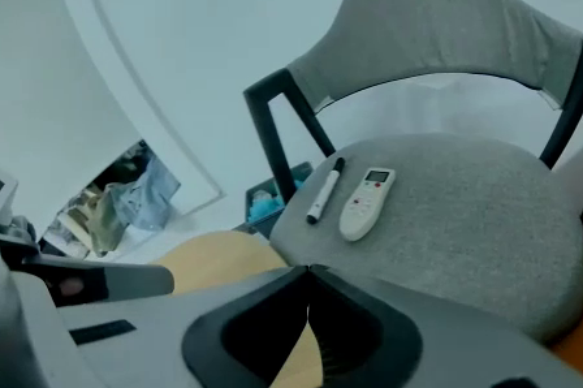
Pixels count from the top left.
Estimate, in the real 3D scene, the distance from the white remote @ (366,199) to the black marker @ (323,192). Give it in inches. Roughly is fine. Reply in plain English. Measured point to point, the white remote @ (366,199) and the black marker @ (323,192) are 3 inches apart.
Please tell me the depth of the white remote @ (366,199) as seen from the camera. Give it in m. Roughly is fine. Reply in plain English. The depth of the white remote @ (366,199) is 0.25 meters.
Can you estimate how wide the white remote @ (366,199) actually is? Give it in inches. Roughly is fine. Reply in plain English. The physical width of the white remote @ (366,199) comes out to 2 inches.
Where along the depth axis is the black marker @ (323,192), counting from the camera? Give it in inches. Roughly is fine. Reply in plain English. The black marker @ (323,192) sits 12 inches from the camera.
